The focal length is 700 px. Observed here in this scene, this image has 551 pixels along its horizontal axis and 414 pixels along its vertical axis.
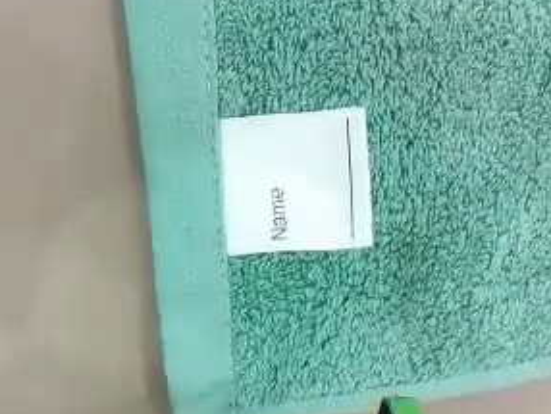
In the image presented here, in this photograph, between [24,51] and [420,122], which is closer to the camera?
[24,51]

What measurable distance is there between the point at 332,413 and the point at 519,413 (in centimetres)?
6.1

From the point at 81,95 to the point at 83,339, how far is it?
5.9cm

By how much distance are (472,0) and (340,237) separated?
6.3 cm

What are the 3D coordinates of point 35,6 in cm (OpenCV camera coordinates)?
(-4.8, -4.2, 13.3)

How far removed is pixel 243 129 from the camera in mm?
150

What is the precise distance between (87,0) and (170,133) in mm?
33

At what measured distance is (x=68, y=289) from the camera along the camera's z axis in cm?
15.4

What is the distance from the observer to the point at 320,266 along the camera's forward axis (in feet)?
0.541

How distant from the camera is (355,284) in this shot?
0.168m

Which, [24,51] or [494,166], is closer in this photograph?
[24,51]

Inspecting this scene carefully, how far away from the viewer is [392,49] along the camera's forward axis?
0.496 ft

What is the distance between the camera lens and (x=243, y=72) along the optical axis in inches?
5.75

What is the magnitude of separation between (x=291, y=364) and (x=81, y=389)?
0.053 m

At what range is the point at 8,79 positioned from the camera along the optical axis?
136mm

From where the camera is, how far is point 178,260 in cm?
15.7

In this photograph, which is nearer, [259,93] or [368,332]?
[259,93]

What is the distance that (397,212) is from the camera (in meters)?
0.164

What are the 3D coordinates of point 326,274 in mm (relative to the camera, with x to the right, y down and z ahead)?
(12, 16, 166)

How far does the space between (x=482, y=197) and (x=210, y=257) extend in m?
0.068

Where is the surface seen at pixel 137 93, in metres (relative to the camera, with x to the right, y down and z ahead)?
(-0.028, -0.024, 0.143)
